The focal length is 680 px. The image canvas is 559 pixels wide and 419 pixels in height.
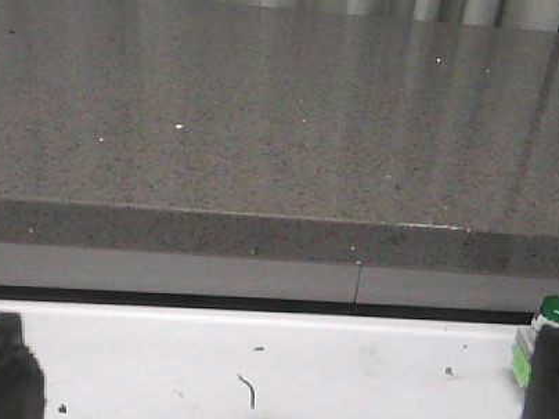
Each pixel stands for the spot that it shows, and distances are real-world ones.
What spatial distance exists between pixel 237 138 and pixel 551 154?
1.004 feet

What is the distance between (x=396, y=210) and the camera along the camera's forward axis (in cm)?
53.7

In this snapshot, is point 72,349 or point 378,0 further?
point 378,0

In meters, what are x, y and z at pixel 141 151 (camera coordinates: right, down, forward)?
(-0.119, -0.050, 0.588)

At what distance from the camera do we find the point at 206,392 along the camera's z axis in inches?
18.93

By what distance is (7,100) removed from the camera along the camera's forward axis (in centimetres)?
66.1

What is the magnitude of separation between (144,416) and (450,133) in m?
0.409

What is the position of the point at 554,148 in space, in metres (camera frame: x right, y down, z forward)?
(0.272, -0.060, 0.671)

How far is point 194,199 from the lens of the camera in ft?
1.722

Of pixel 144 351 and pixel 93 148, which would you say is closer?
pixel 144 351

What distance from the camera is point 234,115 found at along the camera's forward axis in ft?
2.218

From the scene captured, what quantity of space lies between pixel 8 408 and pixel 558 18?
1.178 metres

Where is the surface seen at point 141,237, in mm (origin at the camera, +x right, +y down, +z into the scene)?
(-105, 21, 522)

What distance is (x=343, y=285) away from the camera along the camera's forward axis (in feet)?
1.837

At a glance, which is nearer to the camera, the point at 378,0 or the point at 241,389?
the point at 241,389

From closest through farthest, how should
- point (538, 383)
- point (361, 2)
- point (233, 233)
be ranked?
point (538, 383), point (233, 233), point (361, 2)

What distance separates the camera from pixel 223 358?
511 millimetres

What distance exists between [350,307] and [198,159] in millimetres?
182

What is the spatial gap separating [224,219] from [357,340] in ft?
0.478

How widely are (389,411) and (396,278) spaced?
4.66 inches

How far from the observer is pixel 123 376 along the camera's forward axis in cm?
48.8

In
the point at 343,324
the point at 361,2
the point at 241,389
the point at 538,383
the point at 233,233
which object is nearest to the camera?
the point at 538,383

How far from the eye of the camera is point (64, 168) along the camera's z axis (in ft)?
1.809
